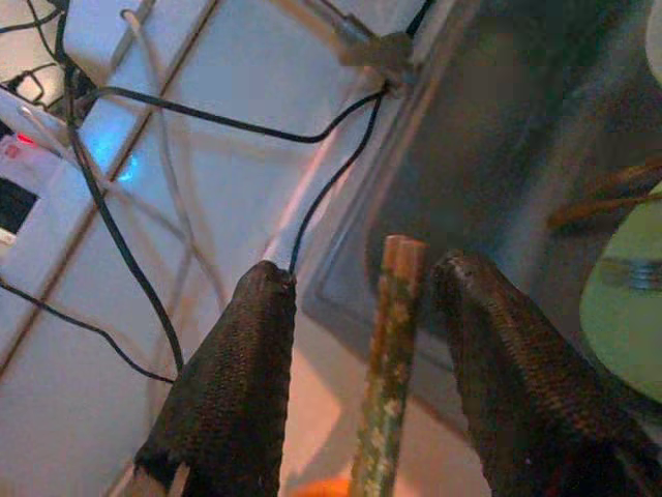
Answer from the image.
By my estimate, the chopsticks at x=391, y=351 are 10 cm from the camera.
Along the camera's viewing axis, the point at x=187, y=384 is 6 cm out.
Measured from the camera, the point at x=103, y=177 is 35 cm away.
